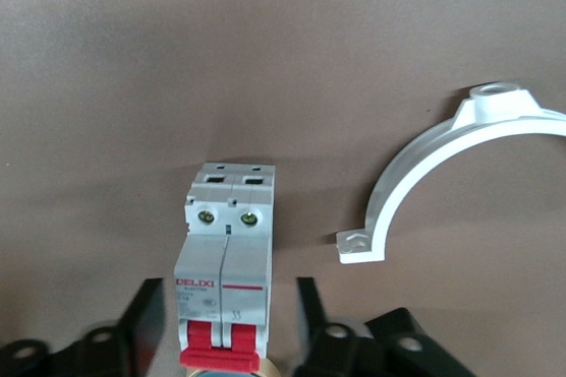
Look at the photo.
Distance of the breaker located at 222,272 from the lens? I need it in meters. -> about 0.147 meters
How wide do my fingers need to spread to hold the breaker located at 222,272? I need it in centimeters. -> about 3.6 centimeters
